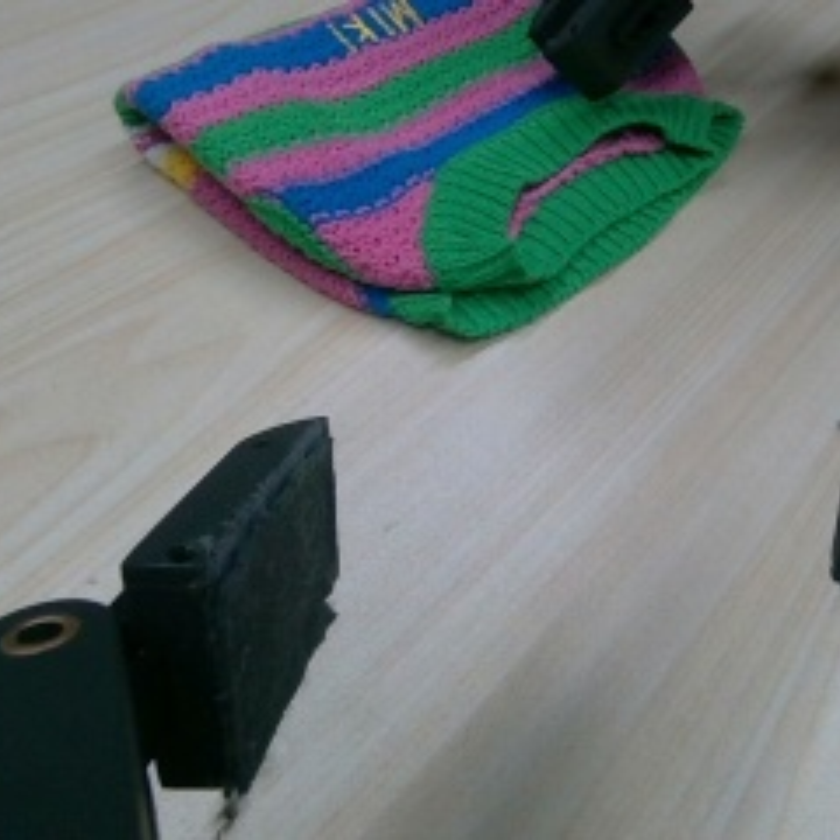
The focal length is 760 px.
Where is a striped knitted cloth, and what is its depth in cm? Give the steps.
Location: (379, 134)
Edge pixels: (175, 67), (664, 226)
Size in pixels = √((664 − 175)² + (226 − 67)²) = 514 px
True size ≈ 14.9 cm
Depth = focal length × true size / size in pixels = 760 × 14.9 / 514 = 22.0 cm
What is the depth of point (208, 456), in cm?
17.3
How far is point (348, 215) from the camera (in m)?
0.20
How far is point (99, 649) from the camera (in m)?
0.06
